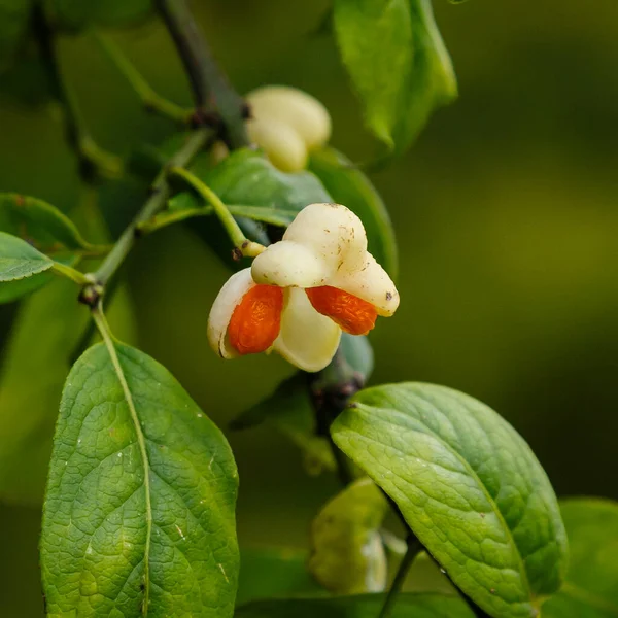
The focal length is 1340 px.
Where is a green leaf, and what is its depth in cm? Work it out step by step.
Pixel: (461, 490)
Endpoints: (371, 389), (554, 591)
Span in the image = sqrt((554 - 371)**2 + (591 - 389)**2) = 273 px
True span ~ 2.2 cm
Depth = focal length * true span / span in the image = 1340 * 2.2 / 273 = 10.8 cm
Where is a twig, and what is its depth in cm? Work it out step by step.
Pixel: (143, 215)
Endpoints: (86, 302), (203, 129)
Span in the image = sqrt((203 - 86)**2 + (302 - 129)**2) = 209 px
True span ~ 1.8 cm
Depth = focal length * true span / span in the image = 1340 * 1.8 / 209 = 11.5 cm
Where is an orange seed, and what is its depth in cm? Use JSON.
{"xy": [344, 309], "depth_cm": 10.2}
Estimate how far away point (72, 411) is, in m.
0.104
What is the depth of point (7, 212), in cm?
11.9
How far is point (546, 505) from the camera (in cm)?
11.1
